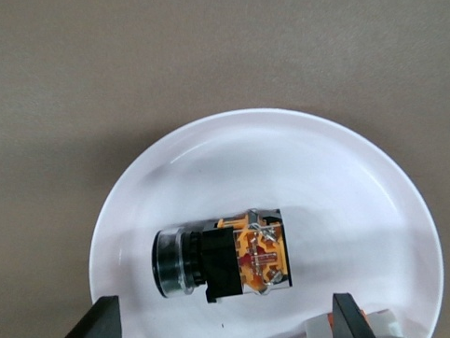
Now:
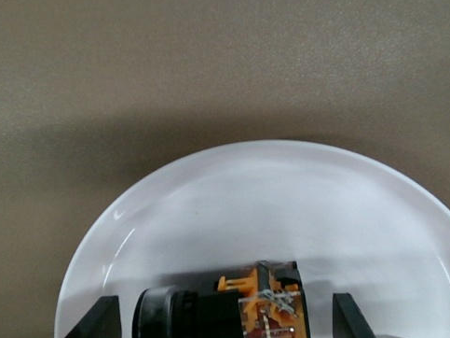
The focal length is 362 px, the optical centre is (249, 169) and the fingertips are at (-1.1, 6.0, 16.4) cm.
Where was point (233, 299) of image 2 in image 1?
[229, 233]
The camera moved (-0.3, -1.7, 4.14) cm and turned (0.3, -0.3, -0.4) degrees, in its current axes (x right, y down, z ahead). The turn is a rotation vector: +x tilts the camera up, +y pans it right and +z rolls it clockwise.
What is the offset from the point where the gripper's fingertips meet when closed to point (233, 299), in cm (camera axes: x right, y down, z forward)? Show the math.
Match in image 1: (229, 233)
Lens distortion: small
Corrected for the turn = (229, 233) rotated by (-0.3, 0.3, 0.4) degrees = (230, 235)
Disparity in y = 235 - 299 = -64 px
Pixels from centre = 235 - 169 = 66 px
Depth = (focal length * move down - pixels from centre * move ahead) / disparity = (362 * (-1.7) - 66 * 4.14) / (-64) = (-615.4 - 273.24) / (-64) = -888.64 / (-64) = 13.9 cm
Right of the camera = (x - centre x) * depth / focal length = (233 - 249) * 13.9 / 362 = -0.6 cm
Down from the camera = (y - centre y) * depth / focal length = (299 - 169) * 13.9 / 362 = 5.0 cm
Offset = (right, down, depth) - fingertips = (-0.6, 5.0, 13.9) - (-1.1, 6.0, 16.4) = (0.5, -1.0, -2.5) cm
Would the fingertips close on that exact spot? maybe
